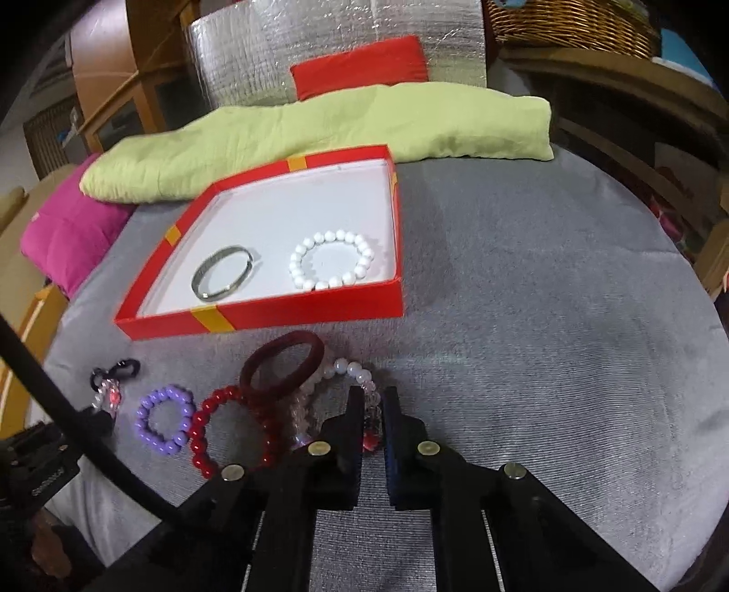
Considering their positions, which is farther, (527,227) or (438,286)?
(527,227)

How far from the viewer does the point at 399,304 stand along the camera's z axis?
0.16 metres

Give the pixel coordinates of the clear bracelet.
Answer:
[373, 398]

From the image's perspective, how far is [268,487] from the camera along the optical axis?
0.06 metres

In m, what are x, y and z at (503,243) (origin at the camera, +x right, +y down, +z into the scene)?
(0.110, -0.064, 0.206)

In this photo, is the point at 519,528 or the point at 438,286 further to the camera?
the point at 438,286

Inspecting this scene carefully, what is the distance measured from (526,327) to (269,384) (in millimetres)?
158

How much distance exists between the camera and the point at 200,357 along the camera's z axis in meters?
0.17

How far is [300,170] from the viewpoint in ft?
1.09

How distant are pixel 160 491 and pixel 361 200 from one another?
298 millimetres

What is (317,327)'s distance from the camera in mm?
173

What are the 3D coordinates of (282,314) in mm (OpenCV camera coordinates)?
(-54, -4, 167)

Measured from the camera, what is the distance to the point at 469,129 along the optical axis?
295 mm

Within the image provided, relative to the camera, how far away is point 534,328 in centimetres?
15.3

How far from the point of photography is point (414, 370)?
0.15 meters

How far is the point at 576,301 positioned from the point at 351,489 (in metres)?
0.19

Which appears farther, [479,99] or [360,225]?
[479,99]

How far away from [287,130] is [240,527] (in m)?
0.45
